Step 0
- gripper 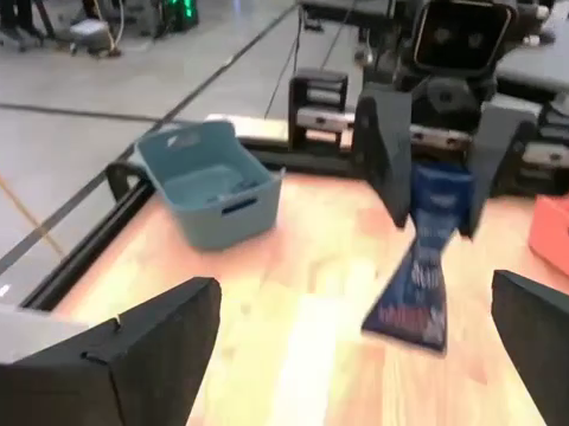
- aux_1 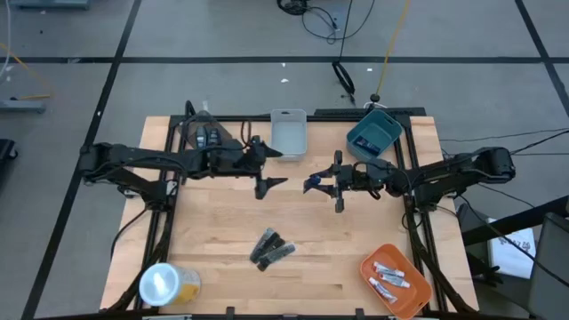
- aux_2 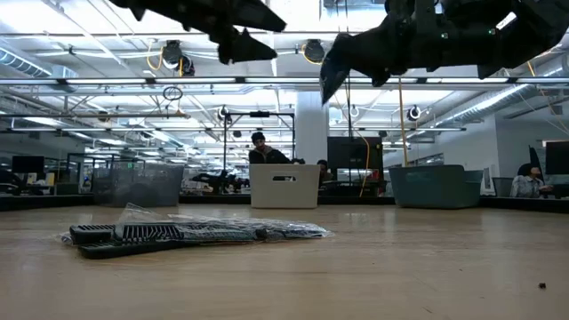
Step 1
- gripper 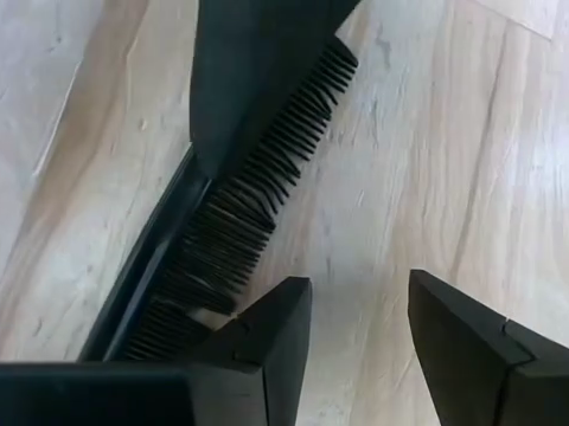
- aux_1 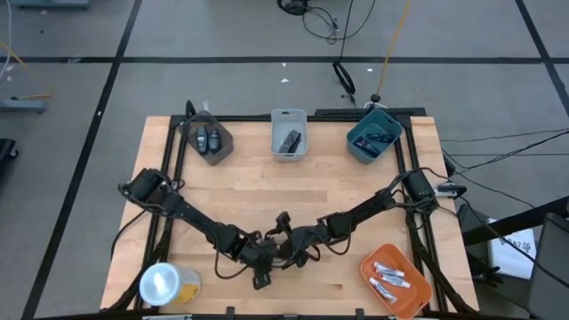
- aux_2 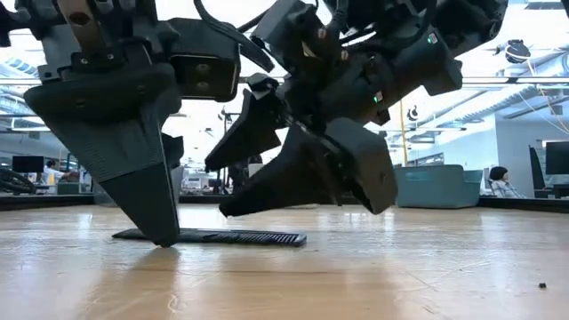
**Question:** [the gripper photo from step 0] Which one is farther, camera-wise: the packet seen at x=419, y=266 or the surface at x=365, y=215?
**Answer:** surface at x=365, y=215

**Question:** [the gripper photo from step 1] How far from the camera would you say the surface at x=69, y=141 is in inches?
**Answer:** 4.2

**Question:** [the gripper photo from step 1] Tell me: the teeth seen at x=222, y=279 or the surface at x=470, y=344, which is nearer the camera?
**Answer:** surface at x=470, y=344

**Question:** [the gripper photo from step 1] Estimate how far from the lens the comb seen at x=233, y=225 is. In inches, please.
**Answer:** 4.6

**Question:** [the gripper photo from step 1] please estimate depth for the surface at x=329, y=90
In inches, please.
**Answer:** 4.9

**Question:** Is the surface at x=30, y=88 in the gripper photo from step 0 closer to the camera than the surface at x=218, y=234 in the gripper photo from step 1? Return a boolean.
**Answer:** false

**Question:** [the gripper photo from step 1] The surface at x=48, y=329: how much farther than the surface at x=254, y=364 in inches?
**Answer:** 1.9

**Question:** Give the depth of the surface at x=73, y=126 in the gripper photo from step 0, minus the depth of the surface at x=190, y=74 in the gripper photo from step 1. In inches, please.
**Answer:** 101.1

